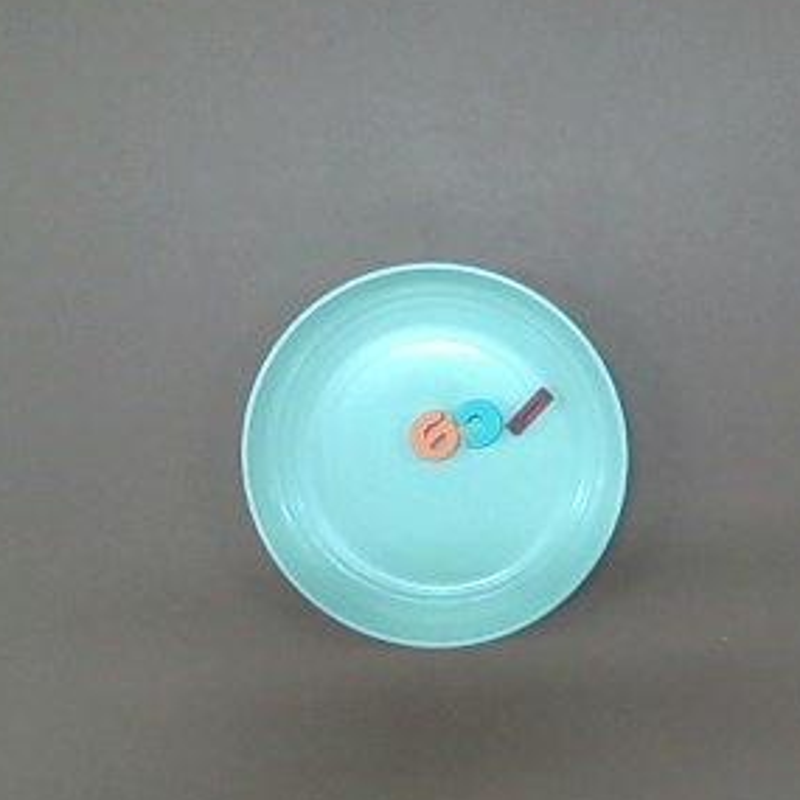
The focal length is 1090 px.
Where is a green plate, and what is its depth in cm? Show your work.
Pixel: (341, 529)
Endpoints: (242, 456), (630, 456)
Span in the image = 630 − 242 = 388 px
Real span ≈ 19.8 cm
Distance = focal length × real span ÷ span in the image = 1090 × 19.8 ÷ 388 = 55.6 cm
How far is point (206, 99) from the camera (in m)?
0.560
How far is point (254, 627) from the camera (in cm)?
59.4
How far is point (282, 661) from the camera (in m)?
0.596
